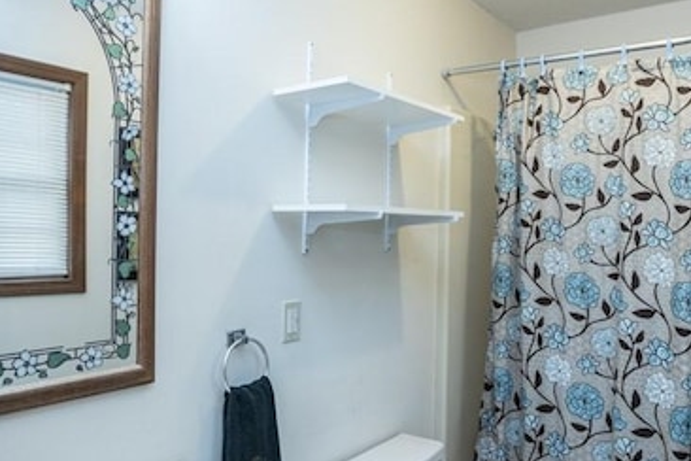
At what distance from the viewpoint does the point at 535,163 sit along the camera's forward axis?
6.82ft

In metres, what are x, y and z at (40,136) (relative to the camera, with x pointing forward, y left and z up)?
(1.12, 0.57, 0.18)

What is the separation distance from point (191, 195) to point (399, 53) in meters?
1.00

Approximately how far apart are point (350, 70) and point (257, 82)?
393mm

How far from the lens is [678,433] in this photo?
176 cm

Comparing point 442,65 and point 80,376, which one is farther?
point 442,65

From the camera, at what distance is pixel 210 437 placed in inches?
55.2

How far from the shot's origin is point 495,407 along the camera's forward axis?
7.05 ft

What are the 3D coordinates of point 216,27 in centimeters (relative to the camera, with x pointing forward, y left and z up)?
(142, 31, 49)

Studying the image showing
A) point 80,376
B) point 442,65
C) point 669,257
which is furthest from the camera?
point 442,65

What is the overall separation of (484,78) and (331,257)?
125cm

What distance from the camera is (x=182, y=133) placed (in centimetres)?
134

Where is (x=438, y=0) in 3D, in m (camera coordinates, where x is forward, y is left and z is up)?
(2.20, -0.36, 0.89)

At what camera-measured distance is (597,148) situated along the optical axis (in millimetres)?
1943

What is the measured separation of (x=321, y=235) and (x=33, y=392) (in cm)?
85

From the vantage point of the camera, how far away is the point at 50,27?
1.13 meters

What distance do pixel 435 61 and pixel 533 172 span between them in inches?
22.6

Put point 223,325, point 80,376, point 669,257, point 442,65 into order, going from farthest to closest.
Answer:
point 442,65 → point 669,257 → point 223,325 → point 80,376

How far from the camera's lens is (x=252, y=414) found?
4.60 feet

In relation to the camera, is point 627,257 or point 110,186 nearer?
point 110,186

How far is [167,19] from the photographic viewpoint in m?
1.32

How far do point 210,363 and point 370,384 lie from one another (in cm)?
68

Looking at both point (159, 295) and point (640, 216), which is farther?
point (640, 216)
